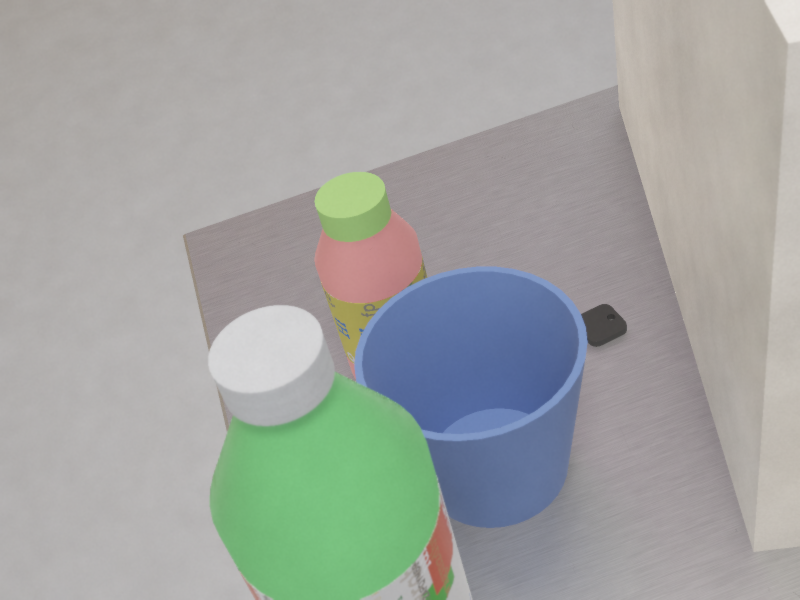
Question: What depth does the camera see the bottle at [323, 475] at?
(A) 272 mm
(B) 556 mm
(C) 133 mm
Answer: A

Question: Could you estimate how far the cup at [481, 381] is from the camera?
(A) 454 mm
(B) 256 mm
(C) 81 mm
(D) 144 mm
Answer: A

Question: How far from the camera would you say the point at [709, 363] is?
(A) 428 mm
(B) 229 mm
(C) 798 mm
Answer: A

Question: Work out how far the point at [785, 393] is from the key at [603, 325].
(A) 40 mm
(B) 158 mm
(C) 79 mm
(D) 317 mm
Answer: B

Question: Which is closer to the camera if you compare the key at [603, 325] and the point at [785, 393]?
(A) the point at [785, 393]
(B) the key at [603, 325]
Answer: A

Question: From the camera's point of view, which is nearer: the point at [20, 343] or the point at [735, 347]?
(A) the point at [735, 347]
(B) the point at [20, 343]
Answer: A

